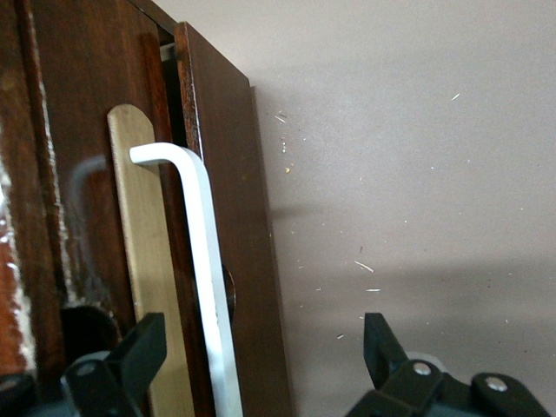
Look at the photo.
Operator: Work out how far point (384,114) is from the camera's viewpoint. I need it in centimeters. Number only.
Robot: 26.6
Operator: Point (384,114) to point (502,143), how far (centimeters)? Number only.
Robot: 8.8
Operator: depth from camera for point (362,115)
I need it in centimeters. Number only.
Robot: 27.0
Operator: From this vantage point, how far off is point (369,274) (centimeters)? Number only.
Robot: 27.5
